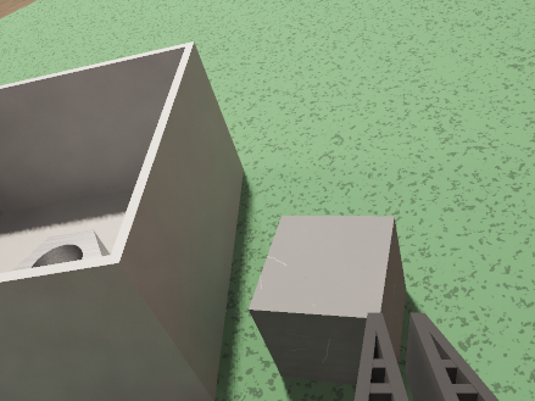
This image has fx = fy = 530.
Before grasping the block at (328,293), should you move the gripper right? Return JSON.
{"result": false}

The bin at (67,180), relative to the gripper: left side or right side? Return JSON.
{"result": "left"}

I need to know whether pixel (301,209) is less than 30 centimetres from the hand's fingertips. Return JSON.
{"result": true}

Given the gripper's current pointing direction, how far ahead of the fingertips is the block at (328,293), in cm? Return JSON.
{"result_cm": 3.9}

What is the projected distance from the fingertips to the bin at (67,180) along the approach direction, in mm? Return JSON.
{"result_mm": 171}

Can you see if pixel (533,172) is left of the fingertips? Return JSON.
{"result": false}

